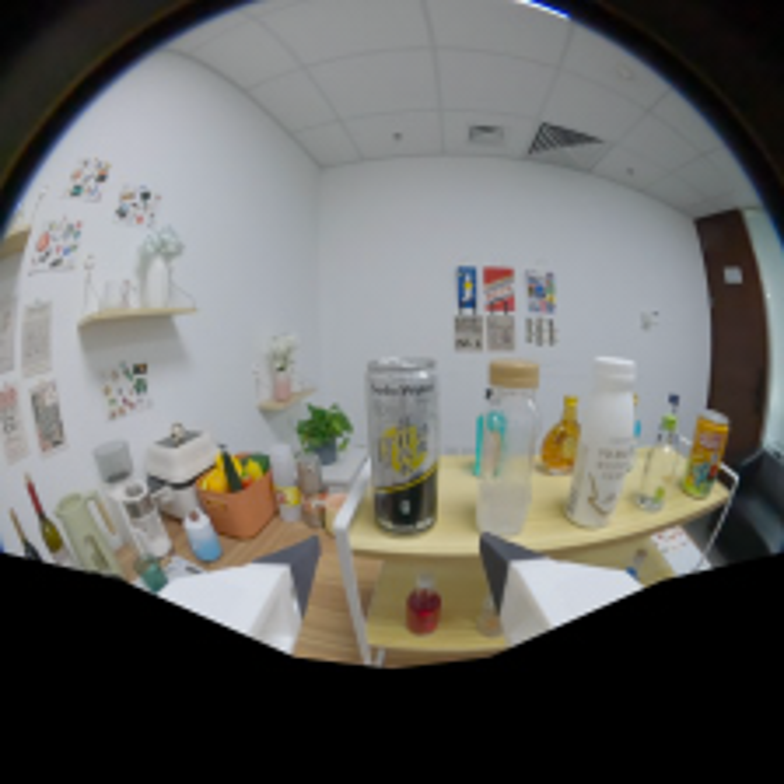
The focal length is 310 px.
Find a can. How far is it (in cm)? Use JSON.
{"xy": [400, 393], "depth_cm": 20.8}
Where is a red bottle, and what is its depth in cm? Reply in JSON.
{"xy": [421, 607], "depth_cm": 26.7}
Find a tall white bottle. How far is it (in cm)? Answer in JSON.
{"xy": [607, 449], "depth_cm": 19.6}
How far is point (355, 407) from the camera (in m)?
2.191
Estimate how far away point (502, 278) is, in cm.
183.4
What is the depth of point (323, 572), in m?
0.575
